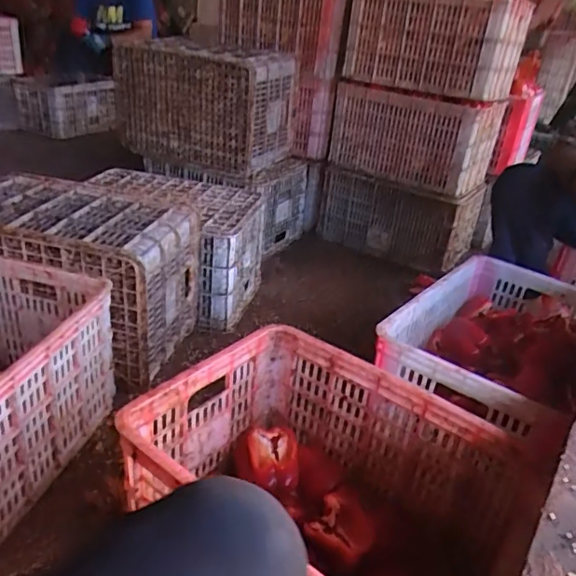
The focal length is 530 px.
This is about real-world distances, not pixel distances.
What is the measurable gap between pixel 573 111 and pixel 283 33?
92.3 centimetres

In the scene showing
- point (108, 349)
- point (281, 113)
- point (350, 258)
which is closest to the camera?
point (108, 349)

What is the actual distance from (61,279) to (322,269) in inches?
41.92

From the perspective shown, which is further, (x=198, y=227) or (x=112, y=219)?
(x=198, y=227)

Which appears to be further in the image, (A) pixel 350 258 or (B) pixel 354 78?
(A) pixel 350 258

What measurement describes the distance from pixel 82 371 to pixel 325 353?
450 millimetres

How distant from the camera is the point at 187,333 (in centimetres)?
133.8

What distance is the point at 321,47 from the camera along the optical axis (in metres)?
1.662

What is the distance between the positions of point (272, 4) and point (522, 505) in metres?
1.529

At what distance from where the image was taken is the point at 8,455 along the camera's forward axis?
2.643 ft

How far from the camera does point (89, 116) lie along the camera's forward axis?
8.745 feet

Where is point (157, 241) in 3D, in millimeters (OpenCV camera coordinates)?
(-264, -93, 1071)

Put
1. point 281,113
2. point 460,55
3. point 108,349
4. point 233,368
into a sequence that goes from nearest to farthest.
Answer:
point 233,368, point 108,349, point 460,55, point 281,113

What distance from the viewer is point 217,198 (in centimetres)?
146.1

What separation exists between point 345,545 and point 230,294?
2.432 feet

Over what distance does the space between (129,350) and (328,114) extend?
1.100 m

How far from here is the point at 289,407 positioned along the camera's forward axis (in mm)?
968

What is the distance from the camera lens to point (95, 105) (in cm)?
266.9

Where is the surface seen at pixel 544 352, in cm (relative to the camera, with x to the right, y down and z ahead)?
(48.8, 12.3, 100.9)

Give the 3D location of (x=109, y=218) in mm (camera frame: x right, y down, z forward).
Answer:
(-376, -146, 1119)

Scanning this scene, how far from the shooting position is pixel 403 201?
68.62 inches

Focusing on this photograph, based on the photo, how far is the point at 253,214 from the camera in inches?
56.50

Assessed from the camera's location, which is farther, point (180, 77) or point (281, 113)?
point (281, 113)
